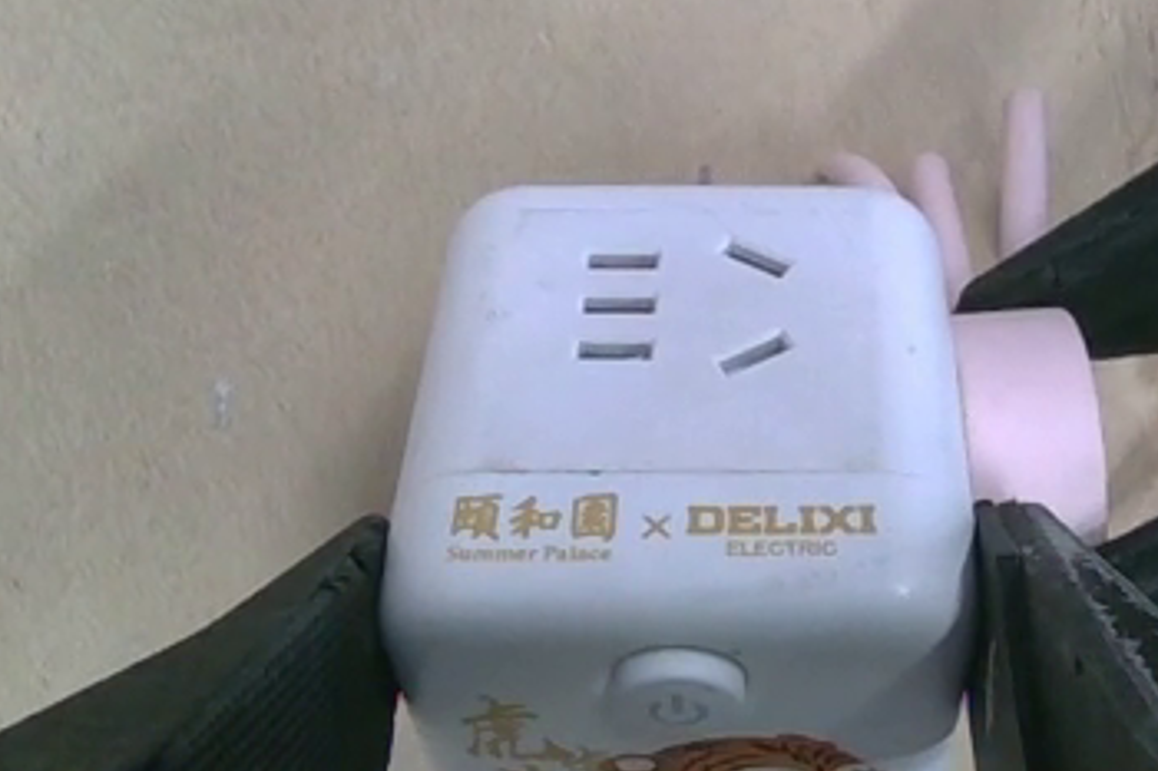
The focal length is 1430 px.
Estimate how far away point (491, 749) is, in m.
0.140
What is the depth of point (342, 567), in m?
0.121
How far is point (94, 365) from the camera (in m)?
0.189
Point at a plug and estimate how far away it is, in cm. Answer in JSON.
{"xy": [679, 501], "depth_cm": 13.2}
